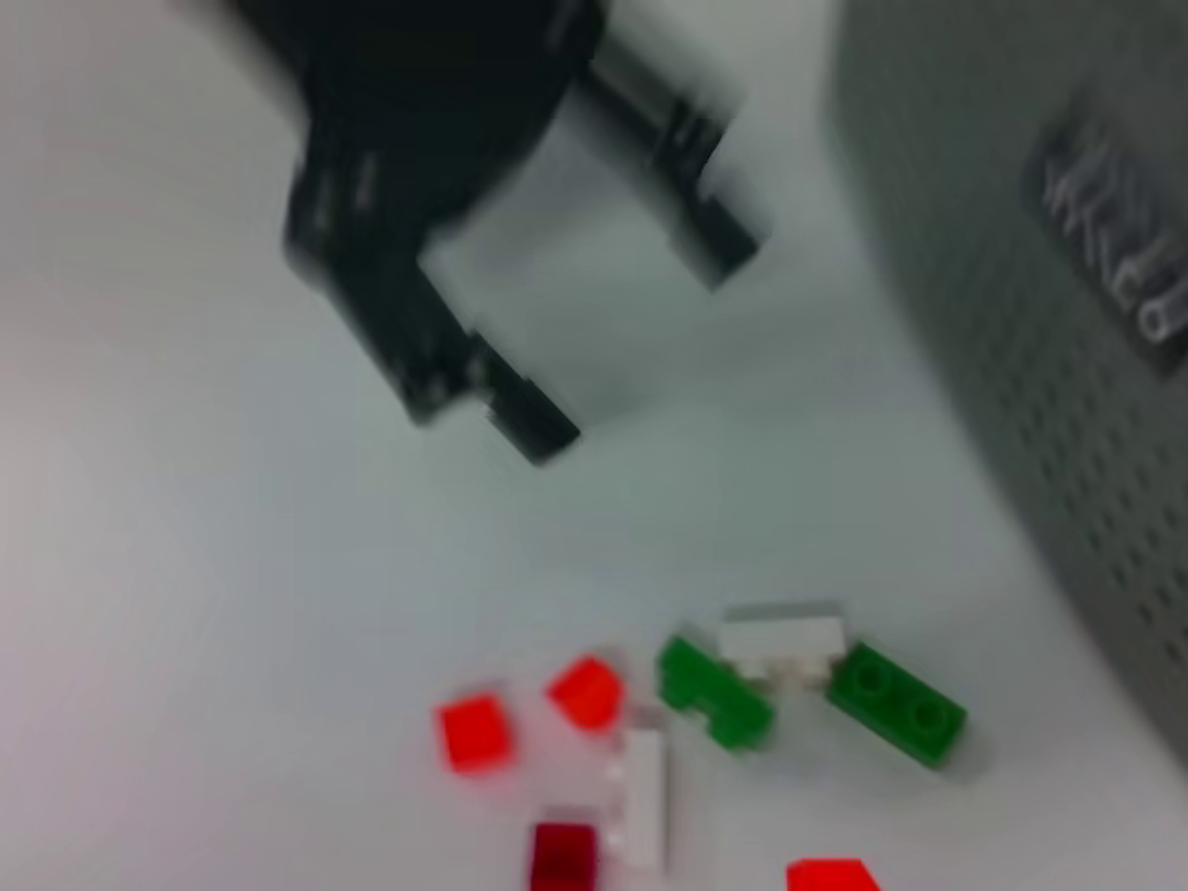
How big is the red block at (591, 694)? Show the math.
Real span: about 1.9 cm
Endpoints: (566, 670), (616, 719)
Span in pixels = sqrt((616 - 566)^2 + (719 - 670)^2) = 70 px
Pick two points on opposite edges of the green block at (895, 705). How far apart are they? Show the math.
Real span: about 1.8 cm
Endpoints: (878, 732), (915, 677)
Span in pixels = sqrt((915 - 878)^2 + (732 - 677)^2) = 66 px
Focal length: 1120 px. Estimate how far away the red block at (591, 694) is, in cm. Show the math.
Distance from the camera = focal length * real span / span in pixels = 1120 * 1.9 / 70 = 30.4 cm
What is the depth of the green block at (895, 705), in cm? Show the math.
Distance from the camera = focal length * real span / span in pixels = 1120 * 1.8 / 66 = 30.5 cm
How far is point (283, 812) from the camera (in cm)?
29.6
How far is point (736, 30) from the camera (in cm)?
40.2
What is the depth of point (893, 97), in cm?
29.9
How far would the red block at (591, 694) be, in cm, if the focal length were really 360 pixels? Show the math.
Distance from the camera = focal length * real span / span in pixels = 360 * 1.9 / 70 = 9.8 cm
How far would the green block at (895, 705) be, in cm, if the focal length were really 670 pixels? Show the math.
Distance from the camera = focal length * real span / span in pixels = 670 * 1.8 / 66 = 18.3 cm
